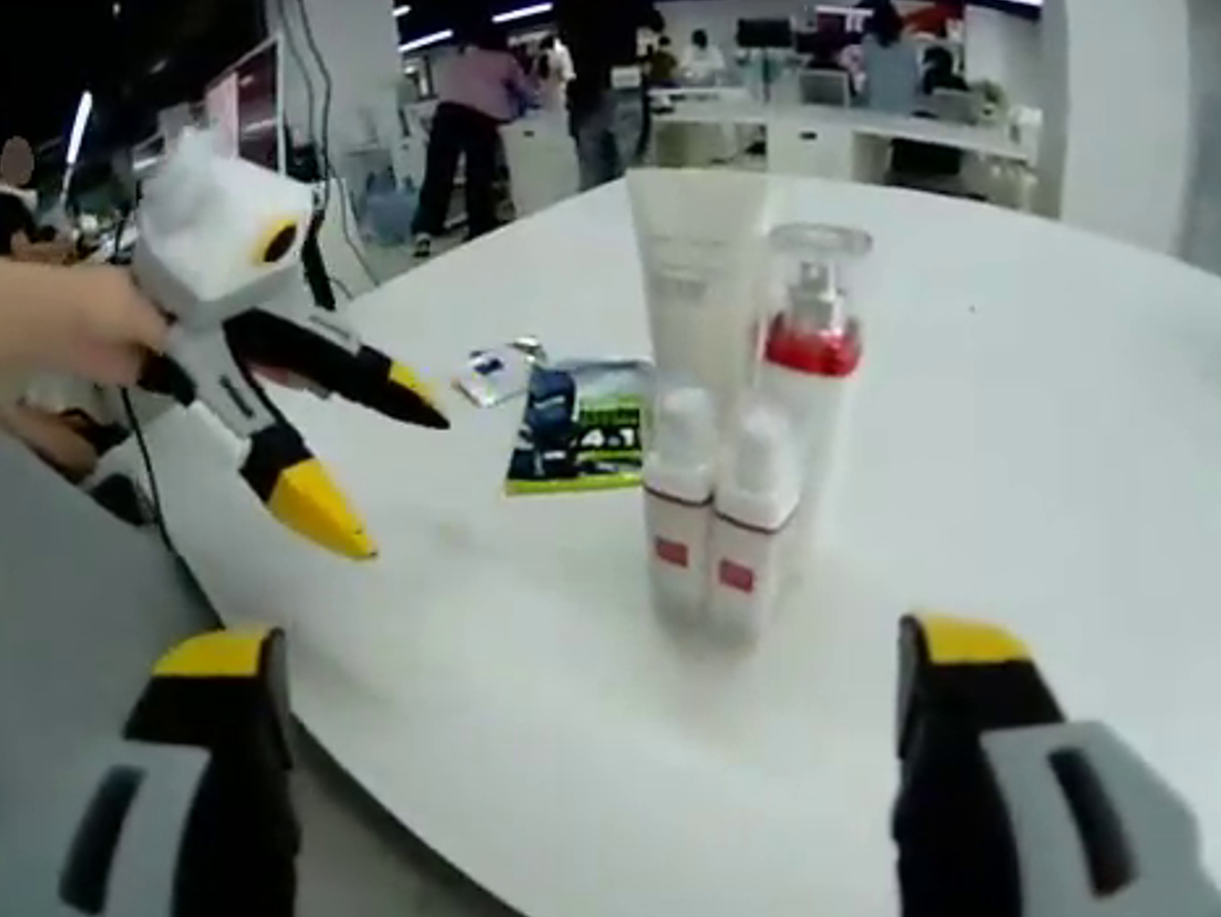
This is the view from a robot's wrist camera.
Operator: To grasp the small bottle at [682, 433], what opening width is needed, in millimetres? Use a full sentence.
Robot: The breadth of the small bottle at [682, 433] is about 25 mm.
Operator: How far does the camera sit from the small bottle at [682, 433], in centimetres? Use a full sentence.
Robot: The distance between the lens and the small bottle at [682, 433] is 19 cm.
